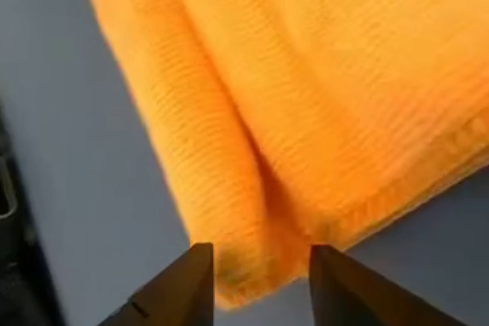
Measured at the fingertips, my distance to the towel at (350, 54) is 0.051 m.
